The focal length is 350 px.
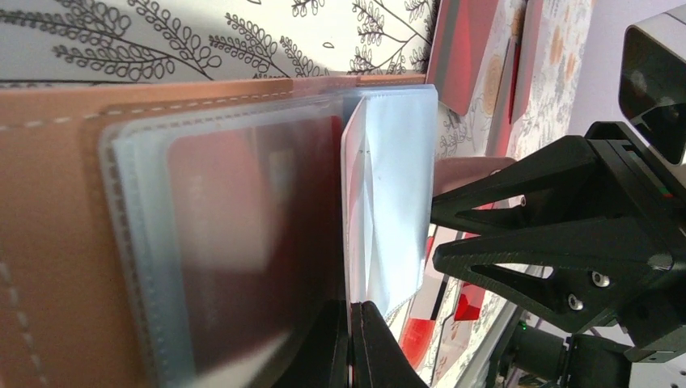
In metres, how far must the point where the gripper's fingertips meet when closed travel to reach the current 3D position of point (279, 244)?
0.029

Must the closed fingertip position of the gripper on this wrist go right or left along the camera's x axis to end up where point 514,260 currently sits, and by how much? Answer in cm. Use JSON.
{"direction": "right", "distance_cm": 6.8}

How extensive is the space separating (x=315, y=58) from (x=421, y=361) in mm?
204

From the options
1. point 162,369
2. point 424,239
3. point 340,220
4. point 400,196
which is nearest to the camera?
point 162,369

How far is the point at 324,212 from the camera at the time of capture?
10.3 cm

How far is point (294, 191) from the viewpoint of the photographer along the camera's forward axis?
0.300 feet

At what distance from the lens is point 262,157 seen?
81mm

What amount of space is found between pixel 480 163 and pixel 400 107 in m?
0.088

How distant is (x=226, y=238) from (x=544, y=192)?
0.537 ft

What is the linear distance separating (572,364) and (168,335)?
53.0 cm

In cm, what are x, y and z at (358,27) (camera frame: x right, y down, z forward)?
(0.5, -5.3, 11.1)

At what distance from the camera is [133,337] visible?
0.064m

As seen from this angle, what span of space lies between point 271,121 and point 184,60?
0.073ft

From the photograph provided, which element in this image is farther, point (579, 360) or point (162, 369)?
point (579, 360)

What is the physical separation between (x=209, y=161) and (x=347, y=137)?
0.040m

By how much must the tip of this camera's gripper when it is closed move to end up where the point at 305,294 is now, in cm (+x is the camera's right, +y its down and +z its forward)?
(-1.3, -0.5, 0.6)

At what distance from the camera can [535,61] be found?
0.318 m

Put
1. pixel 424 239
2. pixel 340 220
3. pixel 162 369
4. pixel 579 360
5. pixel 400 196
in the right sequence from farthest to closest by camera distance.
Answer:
pixel 579 360, pixel 424 239, pixel 400 196, pixel 340 220, pixel 162 369

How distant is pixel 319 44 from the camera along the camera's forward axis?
0.324 ft

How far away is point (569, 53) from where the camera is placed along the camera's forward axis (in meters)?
0.474

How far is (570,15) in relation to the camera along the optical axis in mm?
422

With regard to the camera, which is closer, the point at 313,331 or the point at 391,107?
the point at 313,331

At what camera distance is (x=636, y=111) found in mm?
152

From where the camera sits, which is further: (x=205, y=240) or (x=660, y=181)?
(x=660, y=181)

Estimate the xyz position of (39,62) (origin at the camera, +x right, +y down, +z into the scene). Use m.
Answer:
(-0.047, -0.020, 0.053)

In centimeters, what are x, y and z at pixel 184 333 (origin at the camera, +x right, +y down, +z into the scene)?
(-3.3, 2.9, 7.2)

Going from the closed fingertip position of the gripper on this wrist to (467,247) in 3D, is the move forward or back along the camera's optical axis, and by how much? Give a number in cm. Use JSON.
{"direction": "forward", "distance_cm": 5.6}
